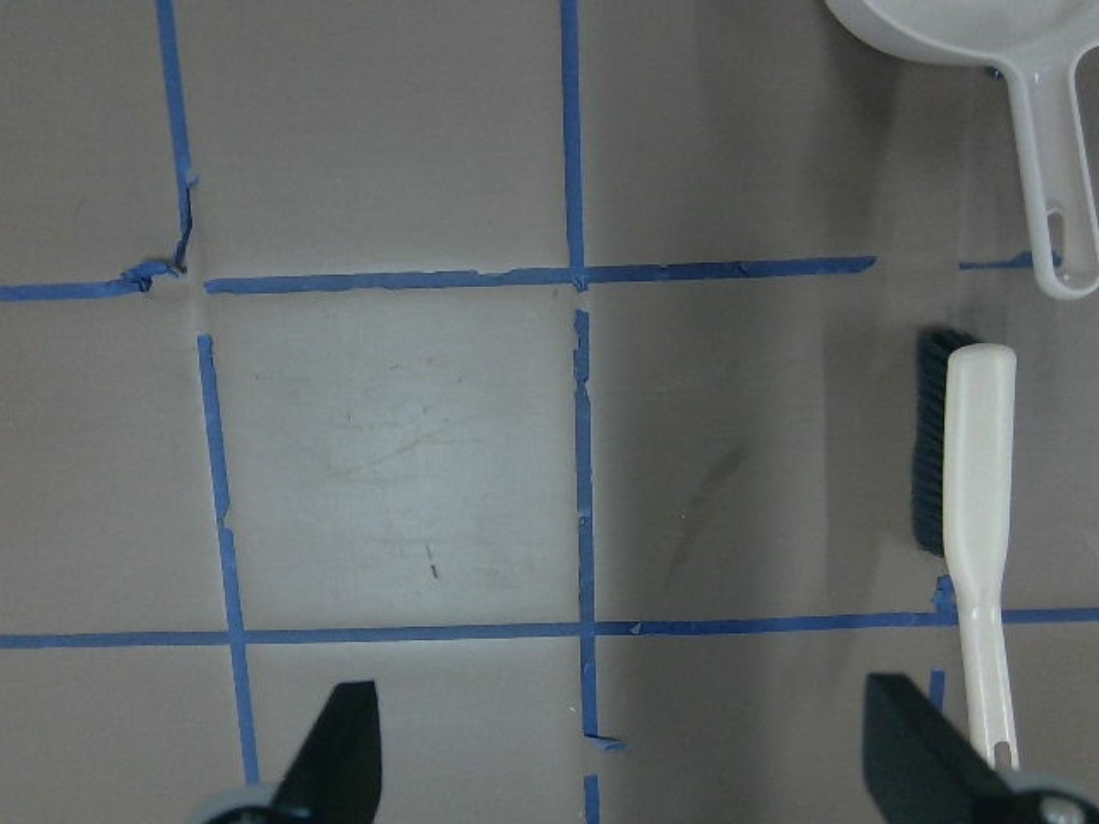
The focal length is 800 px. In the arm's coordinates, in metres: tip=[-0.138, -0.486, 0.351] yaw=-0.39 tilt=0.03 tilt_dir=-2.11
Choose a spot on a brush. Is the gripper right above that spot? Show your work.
Brush: at (967, 376)
Going straight down, the gripper lands at: (579, 424)
Gap right in the picture ≈ 0.219 m
Gap up in the picture ≈ 0.033 m
Picture right, in the arm's axes = (cos(yaw), sin(yaw)) = (cos(-0.39), sin(-0.39)) = (0.925, -0.380)
Picture up, in the arm's axes = (-sin(yaw), cos(yaw)) = (0.380, 0.925)
Move = gap right × picture right + gap up × picture up = 0.219 × (0.925, -0.380) + 0.033 × (0.380, 0.925) = (0.215, -0.053) m
New position = tip + move = (-0.138, -0.486) + (0.215, -0.053) = (0.077, -0.539) m
Distance to move = √(0.215² + (-0.053)²) = 0.221 m
Lined up (within 0.02 m)? 0.221 ≥ 0.02, so no
